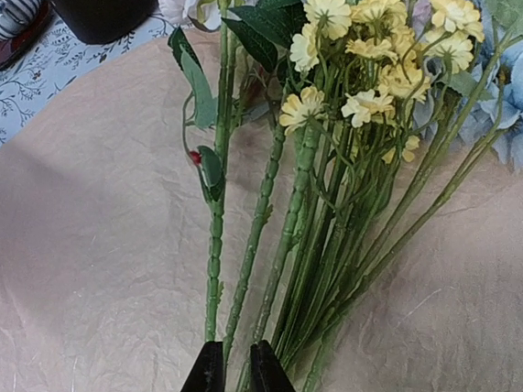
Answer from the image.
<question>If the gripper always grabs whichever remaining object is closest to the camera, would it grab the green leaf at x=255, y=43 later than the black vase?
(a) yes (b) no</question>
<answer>b</answer>
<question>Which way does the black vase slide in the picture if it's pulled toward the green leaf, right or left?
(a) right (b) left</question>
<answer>a</answer>
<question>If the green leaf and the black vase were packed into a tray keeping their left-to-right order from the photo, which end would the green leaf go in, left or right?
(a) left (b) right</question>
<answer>b</answer>
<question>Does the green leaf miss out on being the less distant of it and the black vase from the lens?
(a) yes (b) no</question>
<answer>b</answer>
